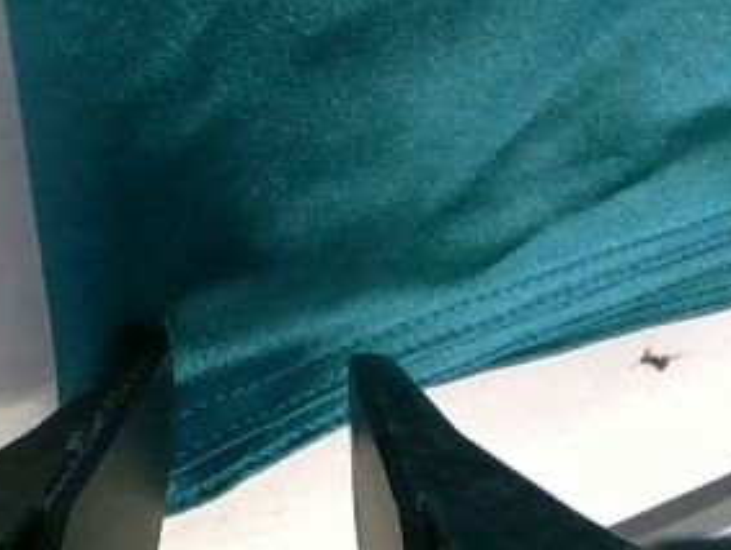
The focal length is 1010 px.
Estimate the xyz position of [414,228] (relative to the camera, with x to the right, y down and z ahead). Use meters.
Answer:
(0.007, -0.007, 0.158)

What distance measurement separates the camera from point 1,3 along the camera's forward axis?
0.104 meters

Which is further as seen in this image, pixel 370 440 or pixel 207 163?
pixel 207 163

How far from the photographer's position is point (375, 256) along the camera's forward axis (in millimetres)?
158

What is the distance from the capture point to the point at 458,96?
0.144m

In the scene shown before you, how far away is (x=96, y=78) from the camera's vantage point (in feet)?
0.375

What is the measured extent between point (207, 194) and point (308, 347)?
0.041 m

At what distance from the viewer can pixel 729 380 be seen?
0.251 meters

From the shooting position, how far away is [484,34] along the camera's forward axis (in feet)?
0.456

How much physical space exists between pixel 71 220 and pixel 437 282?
67mm

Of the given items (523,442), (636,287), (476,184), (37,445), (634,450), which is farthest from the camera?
(634,450)

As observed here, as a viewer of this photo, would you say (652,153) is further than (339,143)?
Yes

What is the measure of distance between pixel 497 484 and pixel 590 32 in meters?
0.080

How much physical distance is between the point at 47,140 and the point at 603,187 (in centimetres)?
9.7

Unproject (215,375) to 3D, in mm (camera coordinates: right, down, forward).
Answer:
(-24, 16, 160)

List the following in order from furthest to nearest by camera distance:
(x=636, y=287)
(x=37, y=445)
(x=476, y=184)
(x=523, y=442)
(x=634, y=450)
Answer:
(x=634, y=450)
(x=523, y=442)
(x=636, y=287)
(x=476, y=184)
(x=37, y=445)

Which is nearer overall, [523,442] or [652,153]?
[652,153]

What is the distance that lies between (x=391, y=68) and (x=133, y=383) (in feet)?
0.175

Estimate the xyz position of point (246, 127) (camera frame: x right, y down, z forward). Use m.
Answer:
(-0.016, -0.019, 0.130)

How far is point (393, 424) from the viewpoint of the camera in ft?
0.358

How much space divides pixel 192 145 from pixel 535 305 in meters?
0.084

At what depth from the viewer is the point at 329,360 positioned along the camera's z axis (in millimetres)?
171

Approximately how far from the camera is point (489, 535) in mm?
80
